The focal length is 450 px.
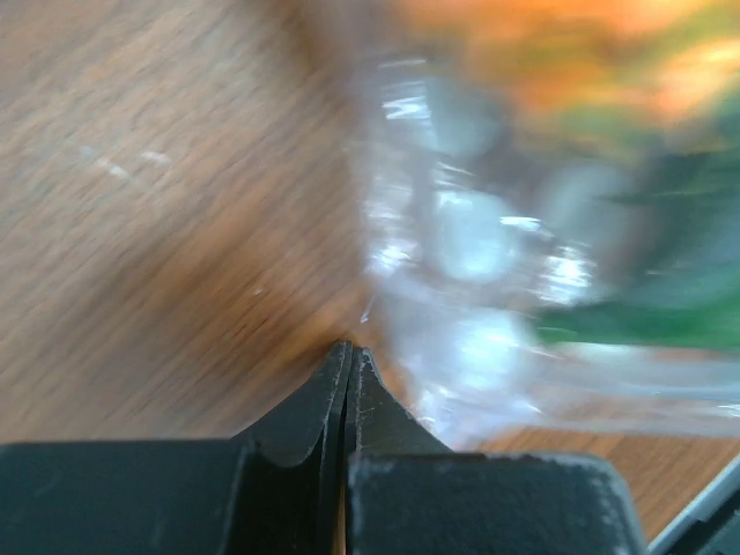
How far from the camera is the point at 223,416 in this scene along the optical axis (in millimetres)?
145

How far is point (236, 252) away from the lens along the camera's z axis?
0.432 ft

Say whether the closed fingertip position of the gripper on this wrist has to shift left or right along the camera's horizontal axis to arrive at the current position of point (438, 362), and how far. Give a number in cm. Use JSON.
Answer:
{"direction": "right", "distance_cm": 3.0}

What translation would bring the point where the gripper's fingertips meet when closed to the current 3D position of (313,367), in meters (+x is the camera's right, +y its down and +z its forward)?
(-0.013, 0.004, 0.002)

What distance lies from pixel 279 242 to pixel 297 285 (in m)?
0.015

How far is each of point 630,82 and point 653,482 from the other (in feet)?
0.642

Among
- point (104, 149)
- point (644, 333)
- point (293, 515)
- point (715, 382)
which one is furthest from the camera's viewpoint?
point (715, 382)

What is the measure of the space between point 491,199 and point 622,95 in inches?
2.13

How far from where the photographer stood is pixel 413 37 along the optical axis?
4.84 inches

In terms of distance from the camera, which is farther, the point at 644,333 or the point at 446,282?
the point at 644,333

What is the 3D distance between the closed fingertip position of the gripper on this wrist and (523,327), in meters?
0.061

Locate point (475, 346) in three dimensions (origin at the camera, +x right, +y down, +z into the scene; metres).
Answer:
(0.034, 0.023, 0.158)

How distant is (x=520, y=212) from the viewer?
14.5 cm

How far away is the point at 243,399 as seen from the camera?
14.6 centimetres

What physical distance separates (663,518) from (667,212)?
0.181m

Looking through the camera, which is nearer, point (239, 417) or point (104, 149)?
point (104, 149)

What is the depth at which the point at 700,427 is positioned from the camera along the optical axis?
224 mm

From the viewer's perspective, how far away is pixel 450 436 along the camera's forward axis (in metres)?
0.176

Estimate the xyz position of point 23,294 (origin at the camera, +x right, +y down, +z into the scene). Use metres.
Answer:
(-0.094, 0.003, 0.118)

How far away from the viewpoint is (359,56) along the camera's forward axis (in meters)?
0.125

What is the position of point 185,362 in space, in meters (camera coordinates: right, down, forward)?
(-0.058, 0.025, 0.137)

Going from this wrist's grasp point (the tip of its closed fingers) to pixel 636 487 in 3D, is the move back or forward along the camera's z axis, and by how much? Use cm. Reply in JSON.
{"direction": "forward", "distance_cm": 7.5}

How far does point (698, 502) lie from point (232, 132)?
11.95 inches

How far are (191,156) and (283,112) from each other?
0.028m

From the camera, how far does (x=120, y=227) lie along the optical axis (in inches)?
4.75

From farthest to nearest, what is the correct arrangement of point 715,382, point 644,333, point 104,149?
point 715,382 → point 644,333 → point 104,149

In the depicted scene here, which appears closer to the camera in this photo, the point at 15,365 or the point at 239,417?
the point at 15,365
